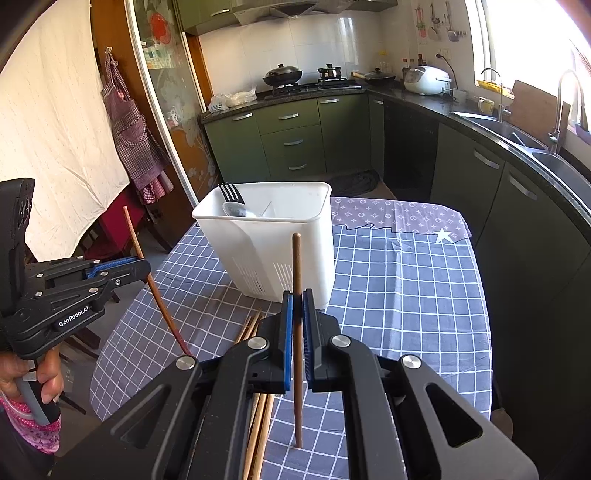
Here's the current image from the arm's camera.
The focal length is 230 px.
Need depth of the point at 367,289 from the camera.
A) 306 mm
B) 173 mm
A
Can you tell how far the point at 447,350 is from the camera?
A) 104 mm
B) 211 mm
B
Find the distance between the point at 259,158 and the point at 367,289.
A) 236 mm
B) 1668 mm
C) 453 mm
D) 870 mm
B
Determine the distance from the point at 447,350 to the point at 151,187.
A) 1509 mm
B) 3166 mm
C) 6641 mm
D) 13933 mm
A
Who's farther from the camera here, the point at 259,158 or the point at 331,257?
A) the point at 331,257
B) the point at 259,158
B
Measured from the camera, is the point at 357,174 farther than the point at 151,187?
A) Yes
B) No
A
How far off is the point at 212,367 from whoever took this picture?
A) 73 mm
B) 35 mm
A
